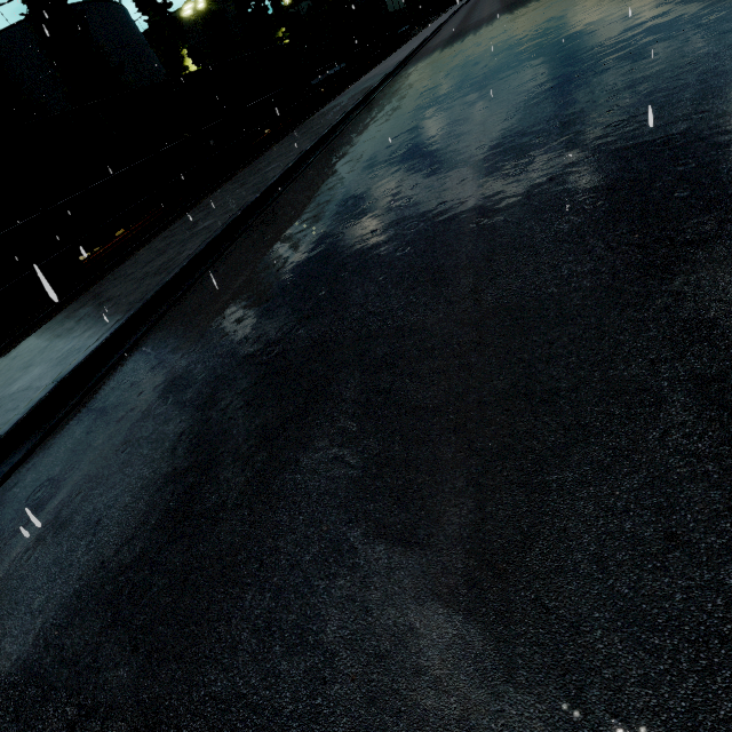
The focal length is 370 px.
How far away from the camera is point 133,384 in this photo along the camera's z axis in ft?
15.6

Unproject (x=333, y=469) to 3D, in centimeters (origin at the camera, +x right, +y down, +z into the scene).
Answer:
(-21, 66, 233)

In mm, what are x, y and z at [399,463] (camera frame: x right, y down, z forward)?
(198, 574, 2146)

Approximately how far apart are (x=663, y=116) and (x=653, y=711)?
5104 millimetres

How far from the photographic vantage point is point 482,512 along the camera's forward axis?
1749 millimetres

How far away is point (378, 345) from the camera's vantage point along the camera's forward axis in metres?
3.08

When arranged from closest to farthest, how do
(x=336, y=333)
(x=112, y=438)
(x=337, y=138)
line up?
(x=336, y=333)
(x=112, y=438)
(x=337, y=138)

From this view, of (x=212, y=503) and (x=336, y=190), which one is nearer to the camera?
(x=212, y=503)

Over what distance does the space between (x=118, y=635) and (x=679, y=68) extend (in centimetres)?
792

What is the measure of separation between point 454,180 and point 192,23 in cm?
5651

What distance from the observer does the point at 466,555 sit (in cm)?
165

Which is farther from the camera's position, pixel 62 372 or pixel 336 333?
pixel 62 372

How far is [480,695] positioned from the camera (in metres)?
1.30

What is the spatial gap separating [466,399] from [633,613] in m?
1.23

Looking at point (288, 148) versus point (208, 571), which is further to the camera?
point (288, 148)

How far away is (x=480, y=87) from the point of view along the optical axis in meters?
8.95

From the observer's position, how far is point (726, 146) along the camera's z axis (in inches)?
118

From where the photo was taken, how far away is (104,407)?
463 centimetres

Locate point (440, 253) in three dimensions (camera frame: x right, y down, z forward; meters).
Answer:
(0.77, -1.16, 3.77)

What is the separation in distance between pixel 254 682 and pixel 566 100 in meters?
7.58

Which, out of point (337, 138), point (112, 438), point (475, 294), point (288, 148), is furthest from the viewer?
point (288, 148)

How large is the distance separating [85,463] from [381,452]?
11.2 ft

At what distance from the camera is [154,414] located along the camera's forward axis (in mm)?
3910
